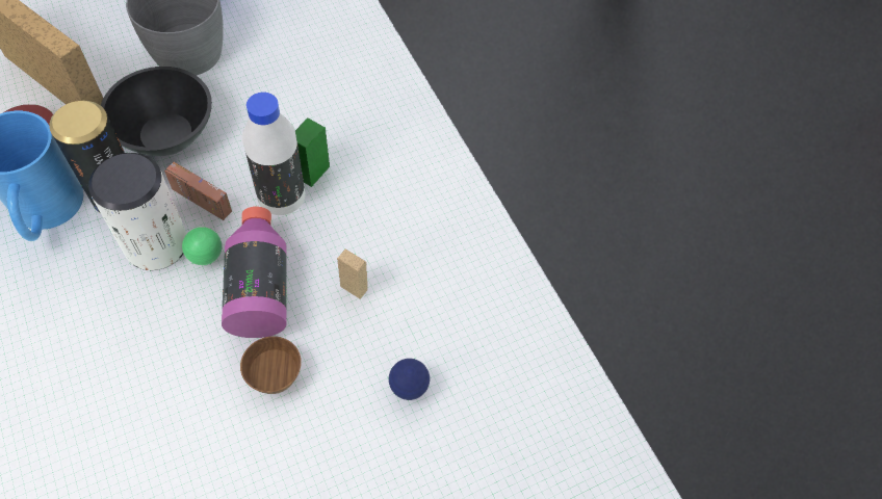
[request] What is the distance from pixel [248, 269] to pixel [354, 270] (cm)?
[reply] 10
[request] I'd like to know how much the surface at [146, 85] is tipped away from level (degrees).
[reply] 61
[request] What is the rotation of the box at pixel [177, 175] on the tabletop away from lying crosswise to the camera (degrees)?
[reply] 32
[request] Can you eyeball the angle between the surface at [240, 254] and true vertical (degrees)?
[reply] 70
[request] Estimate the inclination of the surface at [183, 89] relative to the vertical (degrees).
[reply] 31
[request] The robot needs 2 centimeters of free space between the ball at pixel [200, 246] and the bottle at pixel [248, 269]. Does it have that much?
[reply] No
